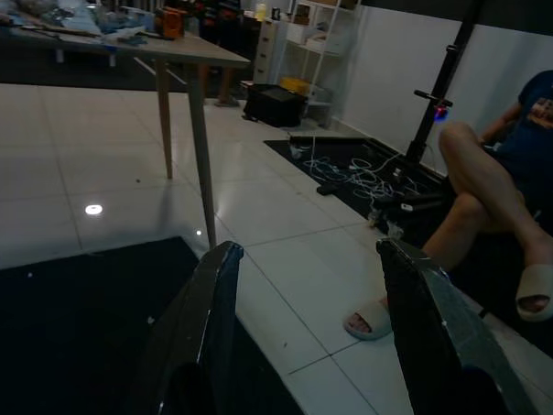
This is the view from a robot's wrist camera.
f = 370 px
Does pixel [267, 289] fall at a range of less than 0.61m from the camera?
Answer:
no
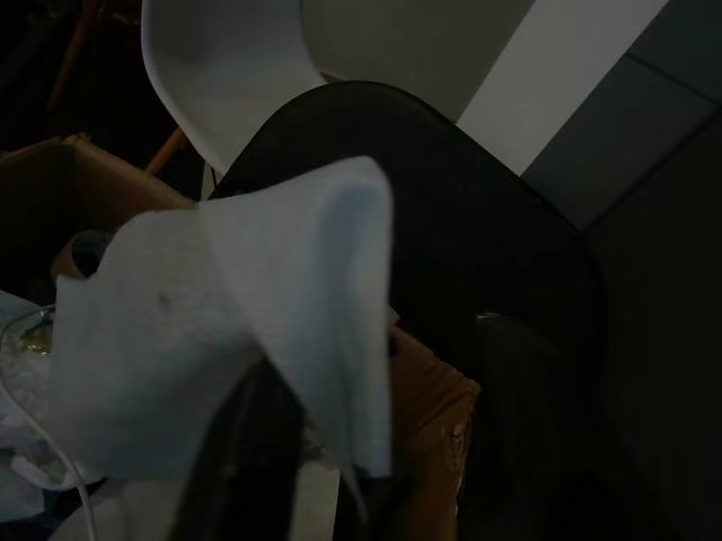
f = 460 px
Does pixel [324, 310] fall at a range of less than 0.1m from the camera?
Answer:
yes
